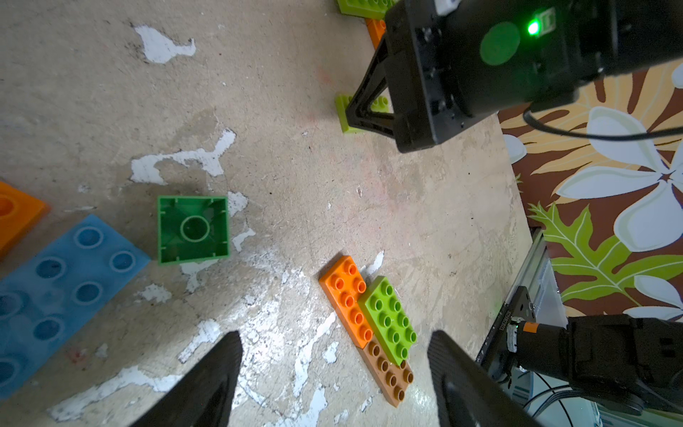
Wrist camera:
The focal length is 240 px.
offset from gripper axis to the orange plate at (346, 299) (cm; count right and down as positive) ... (0.6, 5.2)
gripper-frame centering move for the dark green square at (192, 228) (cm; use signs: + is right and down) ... (-7.6, -2.3)
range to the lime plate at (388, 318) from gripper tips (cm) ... 11.5
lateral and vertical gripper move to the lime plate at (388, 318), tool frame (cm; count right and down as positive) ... (4.1, 7.6)
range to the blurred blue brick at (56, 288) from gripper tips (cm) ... 12.1
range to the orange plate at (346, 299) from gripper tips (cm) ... 9.0
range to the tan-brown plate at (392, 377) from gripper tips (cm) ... 14.3
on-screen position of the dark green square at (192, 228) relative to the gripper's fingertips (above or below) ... above
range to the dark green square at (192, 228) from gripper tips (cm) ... 9.2
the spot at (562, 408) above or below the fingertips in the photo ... below
